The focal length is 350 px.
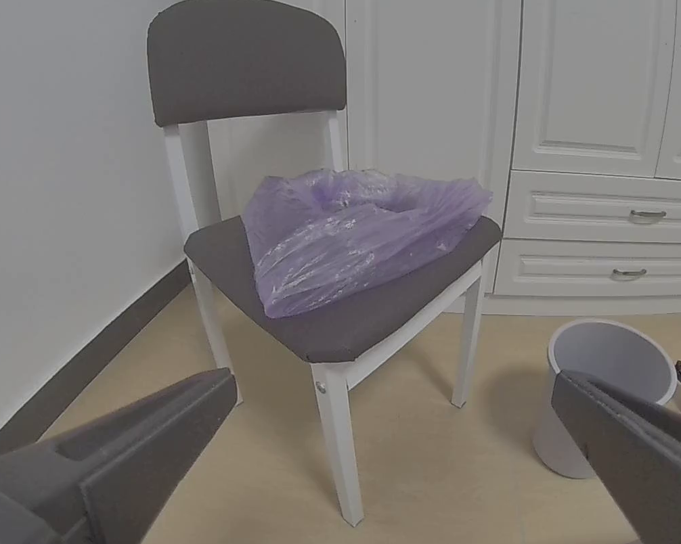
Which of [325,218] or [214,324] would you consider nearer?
[325,218]

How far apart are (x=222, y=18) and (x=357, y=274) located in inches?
18.18

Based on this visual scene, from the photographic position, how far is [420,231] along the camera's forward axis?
382 mm

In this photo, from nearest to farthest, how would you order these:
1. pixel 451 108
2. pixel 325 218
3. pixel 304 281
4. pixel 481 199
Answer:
pixel 304 281
pixel 325 218
pixel 481 199
pixel 451 108

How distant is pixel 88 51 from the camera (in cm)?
65.8

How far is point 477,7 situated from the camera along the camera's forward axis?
572mm

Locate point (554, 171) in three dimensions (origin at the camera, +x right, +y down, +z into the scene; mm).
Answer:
(512, -228, 717)

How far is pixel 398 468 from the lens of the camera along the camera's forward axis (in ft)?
2.080

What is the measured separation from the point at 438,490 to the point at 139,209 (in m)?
1.025

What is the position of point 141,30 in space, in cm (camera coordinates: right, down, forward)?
(-59.4, -64.8, 78.5)

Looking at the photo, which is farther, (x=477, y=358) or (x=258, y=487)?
(x=477, y=358)

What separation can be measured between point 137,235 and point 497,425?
1.052 meters

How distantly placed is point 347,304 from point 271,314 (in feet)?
0.265

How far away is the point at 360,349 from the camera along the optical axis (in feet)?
1.062

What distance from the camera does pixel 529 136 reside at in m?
0.692

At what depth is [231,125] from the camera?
2.843 ft

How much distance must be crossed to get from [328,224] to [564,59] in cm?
68.4

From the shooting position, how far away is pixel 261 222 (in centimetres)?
37.4

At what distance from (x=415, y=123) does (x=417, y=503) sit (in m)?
0.779

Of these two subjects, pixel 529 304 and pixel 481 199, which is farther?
pixel 529 304

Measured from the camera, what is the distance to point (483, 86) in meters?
0.661

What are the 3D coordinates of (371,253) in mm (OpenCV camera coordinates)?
(30, -18, 341)

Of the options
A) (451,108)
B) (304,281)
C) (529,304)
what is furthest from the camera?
(529,304)
